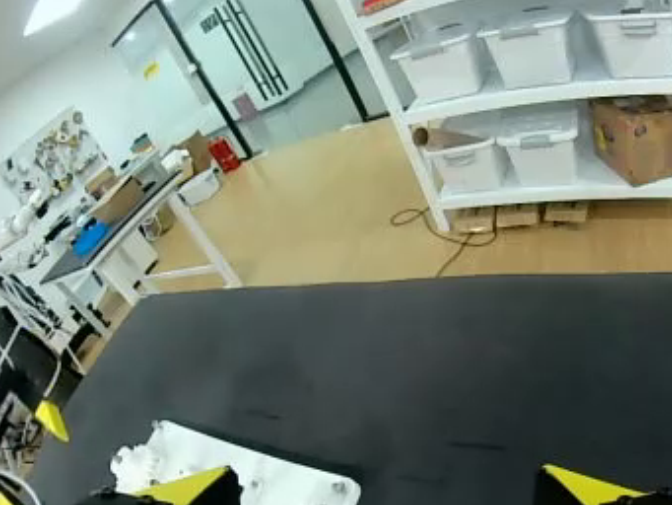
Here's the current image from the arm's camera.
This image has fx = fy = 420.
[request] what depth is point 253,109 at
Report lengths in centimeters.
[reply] 368.9 centimeters
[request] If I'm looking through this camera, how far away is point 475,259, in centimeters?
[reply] 147.6 centimeters
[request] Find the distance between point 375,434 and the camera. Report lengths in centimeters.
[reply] 31.0 centimeters
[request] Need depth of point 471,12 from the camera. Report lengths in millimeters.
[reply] 1480 millimeters
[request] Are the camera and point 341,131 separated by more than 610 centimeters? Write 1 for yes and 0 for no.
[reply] 0
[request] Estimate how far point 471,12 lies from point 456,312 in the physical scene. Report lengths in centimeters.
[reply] 160.4 centimeters
